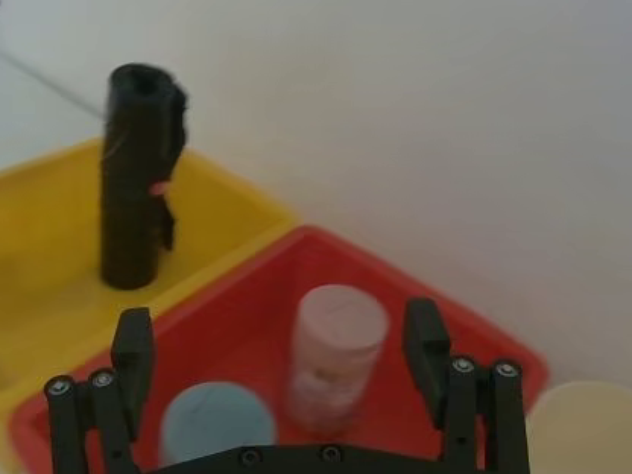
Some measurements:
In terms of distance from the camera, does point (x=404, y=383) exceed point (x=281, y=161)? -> Nope.
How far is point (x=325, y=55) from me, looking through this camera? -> 44.3 centimeters.
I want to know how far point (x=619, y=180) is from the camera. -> 36.2 centimeters.
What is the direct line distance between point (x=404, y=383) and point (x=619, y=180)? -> 18.2 centimeters.
